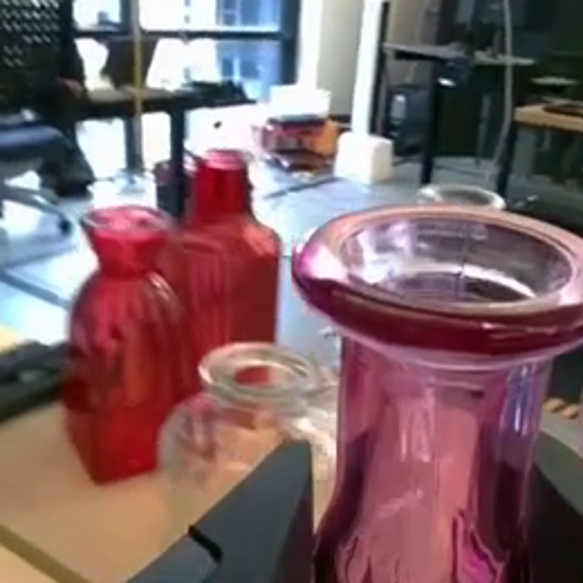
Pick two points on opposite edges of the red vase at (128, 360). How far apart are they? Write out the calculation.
Real size ≈ 11.5 cm
Edges: (128, 207), (128, 476)
Size in pixels = 476 − 207 = 269 px
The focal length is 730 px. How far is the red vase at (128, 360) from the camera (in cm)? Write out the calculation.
Depth = focal length × real size / size in pixels = 730 × 11.5 / 269 = 31.2 cm
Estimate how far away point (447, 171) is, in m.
3.922
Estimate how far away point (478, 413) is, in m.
0.078
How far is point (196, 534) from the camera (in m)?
0.074
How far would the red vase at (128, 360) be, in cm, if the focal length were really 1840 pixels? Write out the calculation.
Depth = focal length × real size / size in pixels = 1840 × 11.5 / 269 = 78.7 cm
